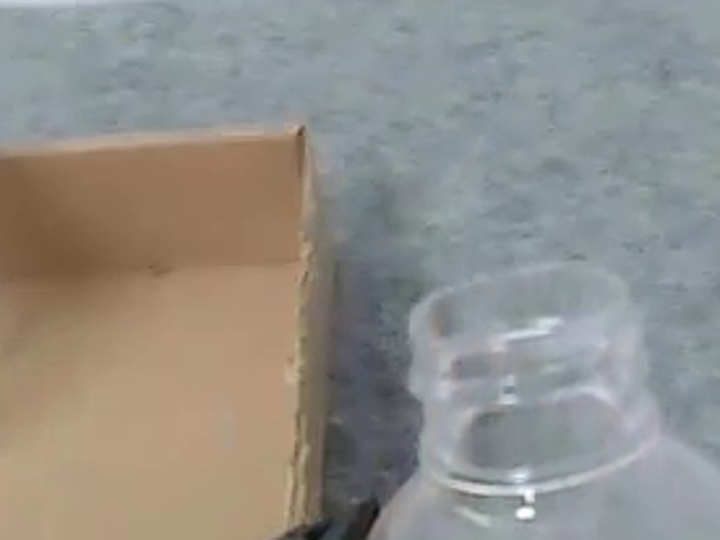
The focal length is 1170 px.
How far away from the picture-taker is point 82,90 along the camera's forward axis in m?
0.480

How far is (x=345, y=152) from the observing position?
43.2cm

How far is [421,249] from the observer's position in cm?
39.4

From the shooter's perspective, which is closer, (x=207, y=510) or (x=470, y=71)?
(x=207, y=510)

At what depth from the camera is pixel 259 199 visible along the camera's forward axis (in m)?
0.367

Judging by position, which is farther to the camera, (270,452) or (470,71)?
(470,71)

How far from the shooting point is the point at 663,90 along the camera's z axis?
1.430 ft

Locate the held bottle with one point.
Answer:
[541, 478]

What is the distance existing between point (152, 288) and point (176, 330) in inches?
0.74

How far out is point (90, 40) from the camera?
50.4cm

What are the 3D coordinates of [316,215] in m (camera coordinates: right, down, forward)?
(-0.012, -0.016, 0.352)

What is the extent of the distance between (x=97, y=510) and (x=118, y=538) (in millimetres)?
12

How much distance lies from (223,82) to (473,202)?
4.78 inches

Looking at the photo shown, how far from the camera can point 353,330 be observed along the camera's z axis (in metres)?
0.373

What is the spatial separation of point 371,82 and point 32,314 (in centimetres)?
15.3

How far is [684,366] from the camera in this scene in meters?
0.346

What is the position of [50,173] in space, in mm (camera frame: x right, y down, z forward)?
(-88, -27, 363)
